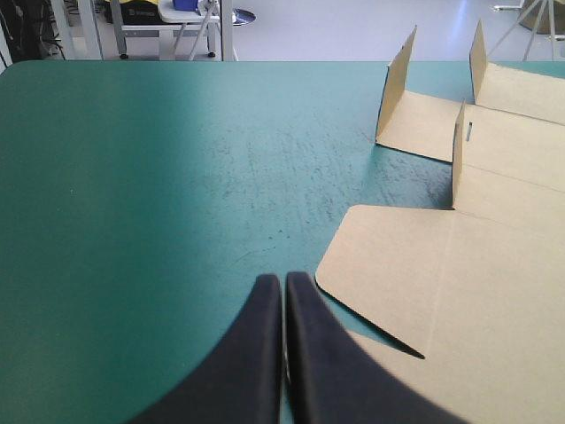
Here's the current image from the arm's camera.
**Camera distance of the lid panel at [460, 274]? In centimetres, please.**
38.5 centimetres

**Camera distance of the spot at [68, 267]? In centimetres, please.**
36.6 centimetres

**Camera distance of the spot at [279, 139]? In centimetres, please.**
54.3 centimetres

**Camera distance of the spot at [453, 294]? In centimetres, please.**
36.7 centimetres

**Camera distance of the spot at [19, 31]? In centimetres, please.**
188.4 centimetres

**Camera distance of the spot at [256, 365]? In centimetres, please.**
7.6 centimetres

